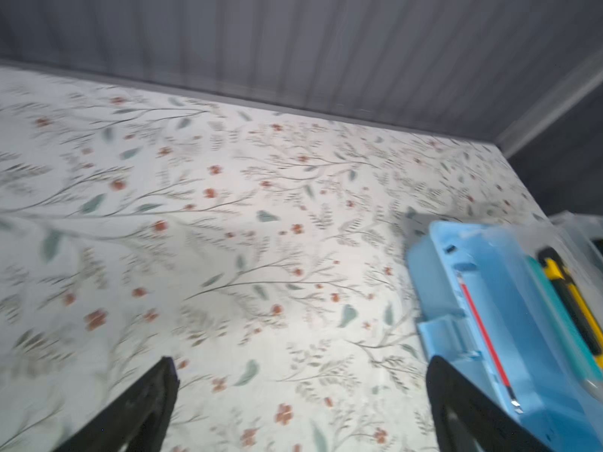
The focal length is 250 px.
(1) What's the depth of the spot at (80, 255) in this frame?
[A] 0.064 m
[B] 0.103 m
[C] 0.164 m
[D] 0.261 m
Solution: D
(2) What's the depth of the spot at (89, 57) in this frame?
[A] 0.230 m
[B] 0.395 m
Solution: B
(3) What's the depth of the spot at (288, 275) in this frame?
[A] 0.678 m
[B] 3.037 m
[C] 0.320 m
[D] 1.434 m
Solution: C
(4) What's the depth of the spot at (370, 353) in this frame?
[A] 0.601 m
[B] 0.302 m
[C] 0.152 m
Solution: B
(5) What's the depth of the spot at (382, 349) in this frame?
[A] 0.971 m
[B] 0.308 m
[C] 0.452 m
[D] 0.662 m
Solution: B
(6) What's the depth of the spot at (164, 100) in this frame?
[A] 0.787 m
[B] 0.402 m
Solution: B
